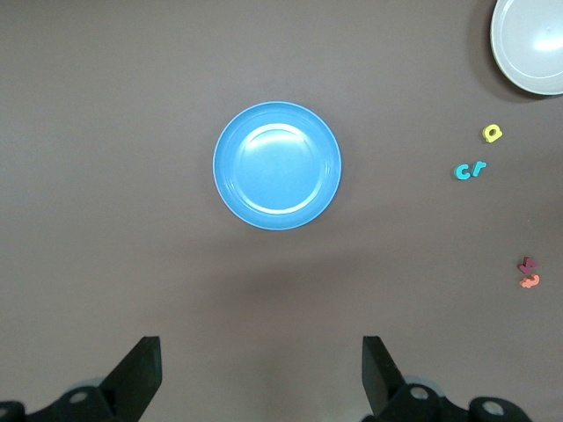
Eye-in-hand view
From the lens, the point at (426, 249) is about 57.6 centimetres away.
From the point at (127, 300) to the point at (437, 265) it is 53.8 centimetres.
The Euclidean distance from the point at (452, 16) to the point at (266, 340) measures 60.4 centimetres.
